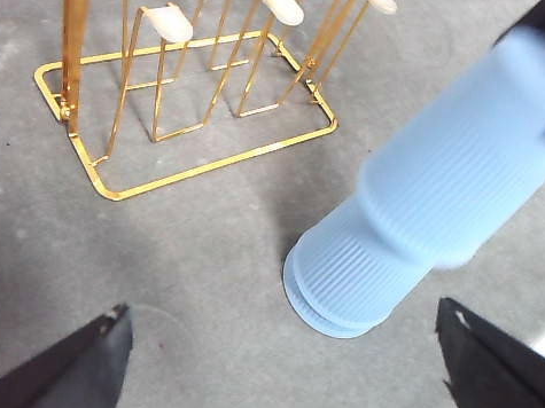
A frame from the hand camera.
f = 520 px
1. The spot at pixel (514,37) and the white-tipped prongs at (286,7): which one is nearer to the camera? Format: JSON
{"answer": "spot at pixel (514,37)"}
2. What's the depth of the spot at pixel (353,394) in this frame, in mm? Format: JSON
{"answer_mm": 364}
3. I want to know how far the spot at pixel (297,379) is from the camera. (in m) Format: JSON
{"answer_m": 0.355}
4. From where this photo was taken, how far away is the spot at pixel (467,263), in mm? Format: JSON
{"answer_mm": 463}
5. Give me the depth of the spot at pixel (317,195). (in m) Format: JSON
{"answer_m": 0.443}
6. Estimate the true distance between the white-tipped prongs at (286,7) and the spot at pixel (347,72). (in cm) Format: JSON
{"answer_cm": 23.4}
